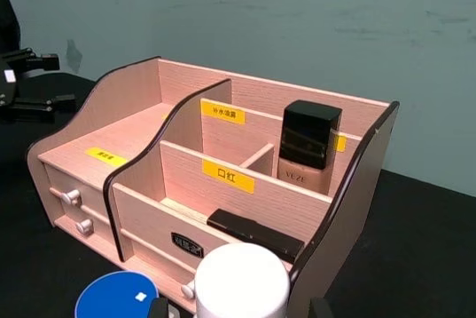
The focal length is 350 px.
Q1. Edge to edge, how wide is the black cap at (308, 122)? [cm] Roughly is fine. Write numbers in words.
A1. four centimetres

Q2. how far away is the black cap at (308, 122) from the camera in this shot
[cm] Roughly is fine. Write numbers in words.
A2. twenty-five centimetres

